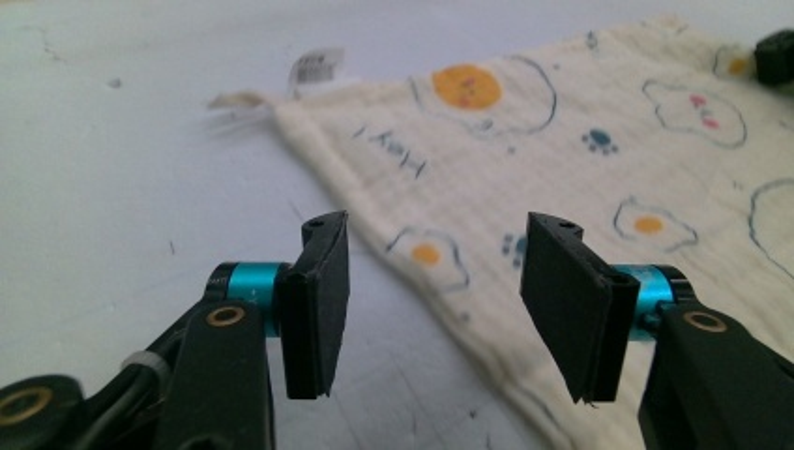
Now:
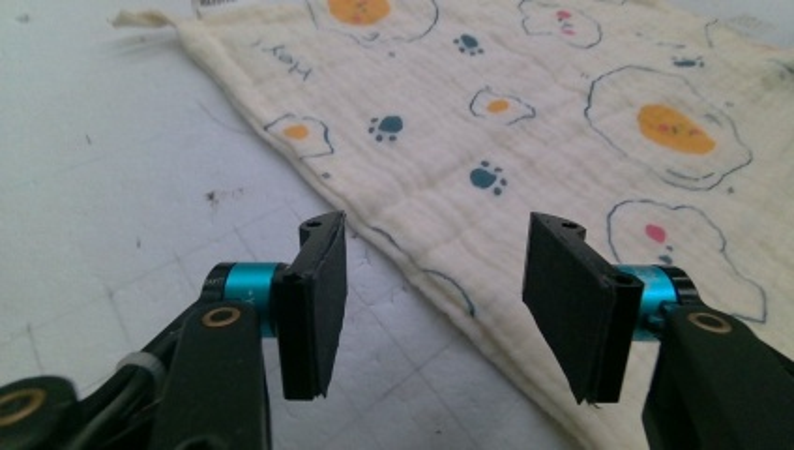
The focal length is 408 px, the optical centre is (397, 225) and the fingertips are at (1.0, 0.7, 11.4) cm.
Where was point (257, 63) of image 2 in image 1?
[365, 157]
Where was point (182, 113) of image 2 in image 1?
[275, 217]
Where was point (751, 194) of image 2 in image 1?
out of view
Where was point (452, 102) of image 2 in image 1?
[593, 216]
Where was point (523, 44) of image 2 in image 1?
[663, 143]
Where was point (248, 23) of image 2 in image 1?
[348, 105]
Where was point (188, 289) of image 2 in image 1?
out of view
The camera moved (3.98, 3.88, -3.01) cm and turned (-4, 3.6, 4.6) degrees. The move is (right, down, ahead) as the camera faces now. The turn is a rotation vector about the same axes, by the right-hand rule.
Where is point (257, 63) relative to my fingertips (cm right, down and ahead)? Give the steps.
Match in image 1: (365, 157)
Lens distortion: small
Without the rotation = (365, 157) rotated by (4, -3.6, -4.6) degrees = (332, 131)
Disparity in x = 332 - 257 = 75 px
Pixels from centre = 332 - 397 = -65 px
Depth = (focal length * move right - pixels from centre * move ahead) / disparity = (408 * 3.98 - (-65) * (-3.01)) / 75 = (1623.84 - 195.65) / 75 = 1428.19 / 75 = 19.0 cm
Right of the camera = (x - centre x) * depth / focal length = (257 - 397) * 19.0 / 408 = -6.5 cm
Down from the camera = (y - centre y) * depth / focal length = (63 - 225) * 19.0 / 408 = -7.5 cm
Offset = (right, down, depth) - fingertips = (-6.5, -7.5, 19.0) - (1.0, 0.7, 11.4) = (-7.5, -8.2, 7.6) cm
Between the fingers? no
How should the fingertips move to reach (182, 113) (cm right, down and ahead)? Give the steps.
Match in image 1: (275, 217)
Lens distortion: small
Without the rotation = (275, 217) rotated by (4, -3.6, -4.6) degrees = (245, 199)
Disparity in y = 199 - 113 = 86 px
Pixels from centre = 199 - 225 = -26 px
Depth = (focal length * move down - pixels from centre * move ahead) / disparity = (408 * 3.88 - (-26) * (-3.01)) / 86 = (1583.04 - 78.26) / 86 = 1504.78 / 86 = 17.5 cm
Right of the camera = (x - centre x) * depth / focal length = (182 - 397) * 17.5 / 408 = -9.2 cm
Down from the camera = (y - centre y) * depth / focal length = (113 - 225) * 17.5 / 408 = -4.8 cm
Offset = (right, down, depth) - fingertips = (-9.2, -4.8, 17.5) - (1.0, 0.7, 11.4) = (-10.2, -5.5, 6.1) cm
Between the fingers? no
